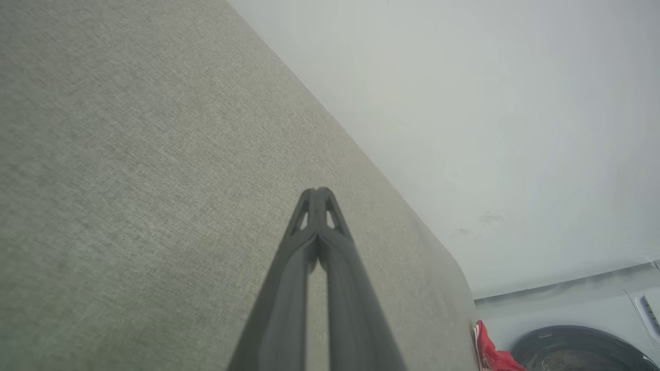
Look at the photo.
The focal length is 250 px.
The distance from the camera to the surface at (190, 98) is 21.4 cm.
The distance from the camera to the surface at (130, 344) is 12.5 cm.
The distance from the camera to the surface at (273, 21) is 53.7 cm.
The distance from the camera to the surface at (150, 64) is 19.8 cm.
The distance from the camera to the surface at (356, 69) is 57.8 cm.
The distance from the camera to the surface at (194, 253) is 16.4 cm.
